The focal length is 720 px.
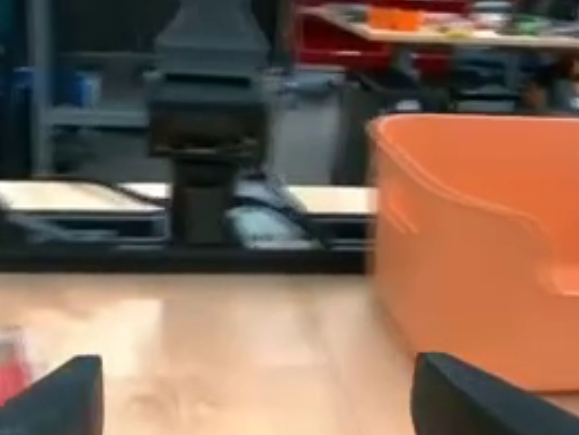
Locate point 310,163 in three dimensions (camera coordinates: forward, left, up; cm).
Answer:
(314.7, -7.8, 22.5)

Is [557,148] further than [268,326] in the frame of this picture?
Yes

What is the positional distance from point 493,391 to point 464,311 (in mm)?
308

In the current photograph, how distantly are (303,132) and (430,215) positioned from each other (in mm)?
3174

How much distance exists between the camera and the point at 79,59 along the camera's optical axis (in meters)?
2.86

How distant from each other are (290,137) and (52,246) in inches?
117.81

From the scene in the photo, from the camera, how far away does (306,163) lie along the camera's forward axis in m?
3.14

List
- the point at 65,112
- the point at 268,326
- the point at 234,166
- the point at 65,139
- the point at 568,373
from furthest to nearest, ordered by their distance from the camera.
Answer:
the point at 65,139 → the point at 65,112 → the point at 234,166 → the point at 268,326 → the point at 568,373

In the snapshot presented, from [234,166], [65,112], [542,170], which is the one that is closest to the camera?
[234,166]

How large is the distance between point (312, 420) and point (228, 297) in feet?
0.44

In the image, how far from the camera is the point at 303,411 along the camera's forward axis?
384mm

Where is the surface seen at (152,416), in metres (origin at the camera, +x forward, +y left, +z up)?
(0.363, 0.071, -0.103)

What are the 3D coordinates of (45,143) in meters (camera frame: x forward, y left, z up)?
(2.569, 0.896, 0.271)

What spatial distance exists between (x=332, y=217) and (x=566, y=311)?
0.718 ft

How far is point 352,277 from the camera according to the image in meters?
0.54

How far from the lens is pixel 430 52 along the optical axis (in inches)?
118.75

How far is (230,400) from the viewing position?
0.38m

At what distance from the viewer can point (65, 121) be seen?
2.64 metres

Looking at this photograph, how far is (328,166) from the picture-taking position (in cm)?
313.6

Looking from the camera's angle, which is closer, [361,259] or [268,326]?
[268,326]

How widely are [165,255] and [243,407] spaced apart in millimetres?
158

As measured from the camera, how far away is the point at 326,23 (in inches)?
136.96

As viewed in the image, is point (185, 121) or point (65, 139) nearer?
point (185, 121)
